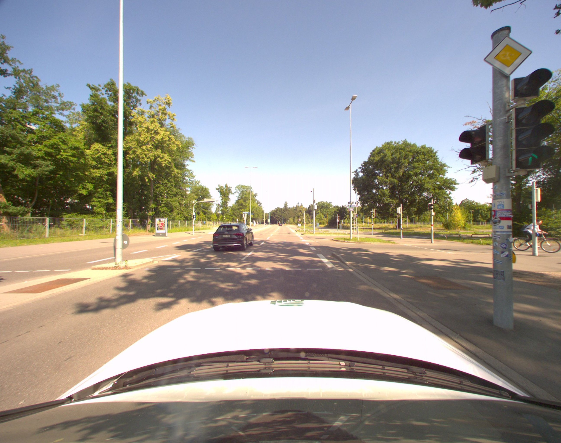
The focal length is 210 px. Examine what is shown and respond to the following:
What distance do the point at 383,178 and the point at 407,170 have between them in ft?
13.8

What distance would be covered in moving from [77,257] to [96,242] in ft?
34.4

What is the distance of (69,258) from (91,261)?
2.64 meters

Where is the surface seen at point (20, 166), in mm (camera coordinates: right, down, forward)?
(-22360, -4539, 17788)

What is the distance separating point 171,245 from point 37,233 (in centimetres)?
1596

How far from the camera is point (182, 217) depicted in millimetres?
51254

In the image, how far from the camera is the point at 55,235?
2024 cm

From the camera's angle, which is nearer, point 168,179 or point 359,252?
point 359,252

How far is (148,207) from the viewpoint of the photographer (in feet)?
116

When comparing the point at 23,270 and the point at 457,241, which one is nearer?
the point at 23,270

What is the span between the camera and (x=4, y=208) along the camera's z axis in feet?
59.8

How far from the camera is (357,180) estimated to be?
1977 inches

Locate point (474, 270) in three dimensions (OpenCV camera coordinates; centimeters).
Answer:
(578, 150, 639)

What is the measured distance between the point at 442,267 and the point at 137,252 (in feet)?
47.3

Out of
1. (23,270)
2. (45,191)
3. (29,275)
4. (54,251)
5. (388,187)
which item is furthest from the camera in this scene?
(388,187)

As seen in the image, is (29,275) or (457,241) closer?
(29,275)

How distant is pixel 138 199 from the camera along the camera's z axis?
114 ft

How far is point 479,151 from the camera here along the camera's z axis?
10.6 feet

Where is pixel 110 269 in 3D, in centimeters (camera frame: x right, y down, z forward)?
(-589, 164, 712)

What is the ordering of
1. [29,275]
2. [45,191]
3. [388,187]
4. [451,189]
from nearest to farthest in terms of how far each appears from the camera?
1. [29,275]
2. [45,191]
3. [451,189]
4. [388,187]

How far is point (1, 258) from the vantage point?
10.7 metres

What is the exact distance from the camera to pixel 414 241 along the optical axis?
1760cm

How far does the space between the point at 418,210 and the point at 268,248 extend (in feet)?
132
